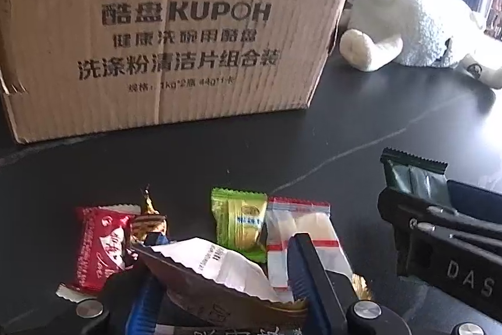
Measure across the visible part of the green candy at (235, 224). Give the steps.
Physical span: about 2.6 cm
Edges: (216, 224), (263, 226)
Apparent span = sqrt((263 - 216)^2 + (226 - 224)^2) = 47 px
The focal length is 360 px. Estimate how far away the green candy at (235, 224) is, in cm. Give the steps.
Distance from the camera = focal length * physical span / apparent span = 360 * 2.6 / 47 = 19.9 cm
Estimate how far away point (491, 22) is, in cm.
264.1
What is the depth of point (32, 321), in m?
0.137
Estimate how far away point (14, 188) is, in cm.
19.2
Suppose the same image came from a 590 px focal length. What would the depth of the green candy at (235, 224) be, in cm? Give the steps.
Distance from the camera = focal length * physical span / apparent span = 590 * 2.6 / 47 = 32.6 cm
